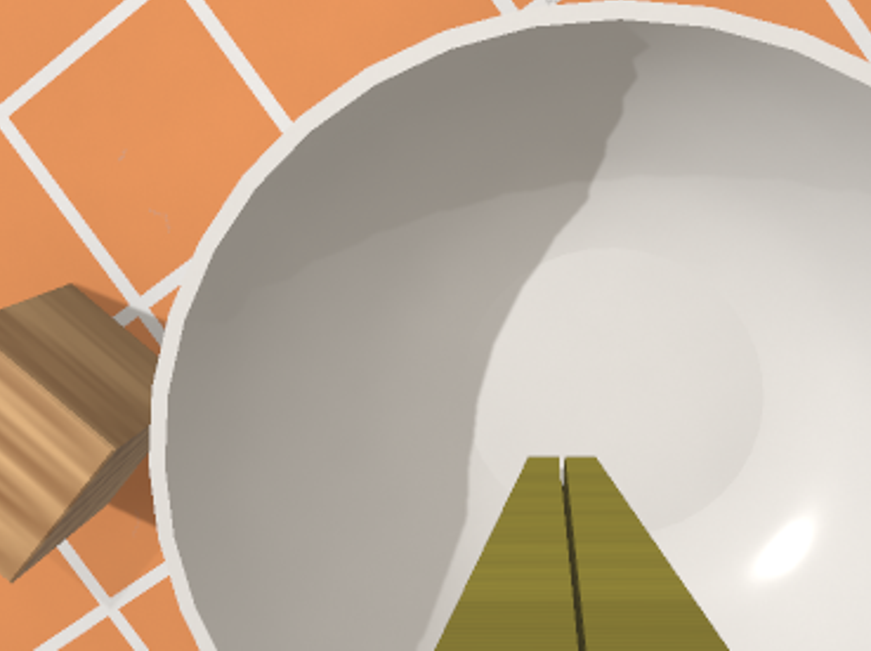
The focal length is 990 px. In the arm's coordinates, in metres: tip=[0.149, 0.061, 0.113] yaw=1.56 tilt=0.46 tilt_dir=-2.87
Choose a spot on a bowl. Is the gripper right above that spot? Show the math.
Bowl: pixel (655, 324)
Spot straight below the gripper: (583, 333)
Gap right in the image ≈ 0.015 m
Gap up in the image ≈ 0.003 m
Image right, in the arm's axes = (cos(yaw), sin(yaw)) = (cos(1.56), sin(1.56)) = (0.011, 1.000)
Image up, in the arm's axes = (-sin(yaw), cos(yaw)) = (-1.000, 0.011)
Move = gap right × image right + gap up × image up = 0.015 × (0.011, 1.000) + 0.003 × (-1.000, 0.011) = (-0.003, 0.015) m
Goal = tip + move = (0.149, 0.061) + (-0.003, 0.015) = (0.146, 0.076) m
Distance to move = √((-0.003)² + 0.015²) = 0.015 m
Lined up (within 0.02 m)? 0.015 < 0.02, so yes
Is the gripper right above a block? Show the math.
Block: pixel (24, 428)
Spot straight below the gripper: (583, 333)
Gap right in the image ≈ -0.109 m
Gap up in the image ≈ -0.015 m
Image right, in the arm's axes = (cos(yaw), sin(yaw)) = (cos(1.56), sin(1.56)) = (0.011, 1.000)
Image up, in the arm's axes = (-sin(yaw), cos(yaw)) = (-1.000, 0.011)
Move = gap right × image right + gap up × image up = -0.109 × (0.011, 1.000) + (-0.015) × (-1.000, 0.011) = (0.014, -0.109) m
Goal = tip + move = (0.149, 0.061) + (0.014, -0.109) = (0.163, -0.048) m
Distance to move = √(0.014² + (-0.109)²) = 0.110 m
Lined up (within 0.02 m)? 0.110 ≥ 0.02, so no
